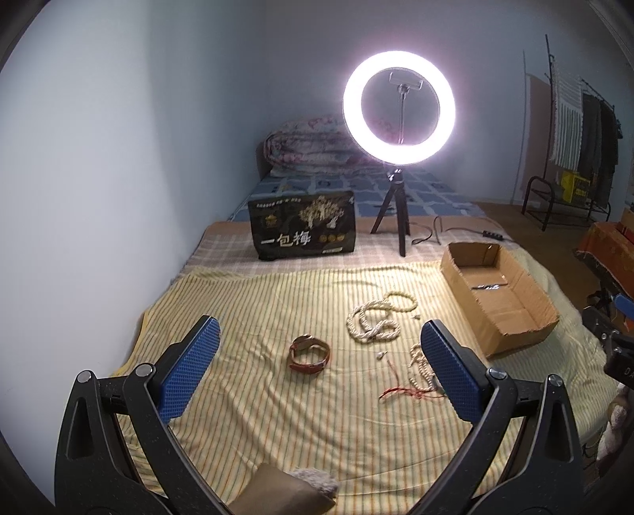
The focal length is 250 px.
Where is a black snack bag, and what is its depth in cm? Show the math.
Position in the image: (298, 226)
Endpoints: (251, 230), (355, 221)
Size in the image = √((355 − 251)² + (230 − 221)²) = 104 px
True size ≈ 23.5 cm
Depth = focal length × true size ÷ size in the image = 250 × 23.5 ÷ 104 = 56.5 cm
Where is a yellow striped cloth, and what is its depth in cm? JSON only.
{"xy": [252, 412], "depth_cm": 25.9}
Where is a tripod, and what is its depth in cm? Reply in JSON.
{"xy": [397, 185], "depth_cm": 54.0}
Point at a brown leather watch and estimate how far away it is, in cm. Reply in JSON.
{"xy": [302, 342], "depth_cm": 34.3}
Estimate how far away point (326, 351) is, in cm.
34.1
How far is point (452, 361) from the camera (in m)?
0.075
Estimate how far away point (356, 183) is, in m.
1.137
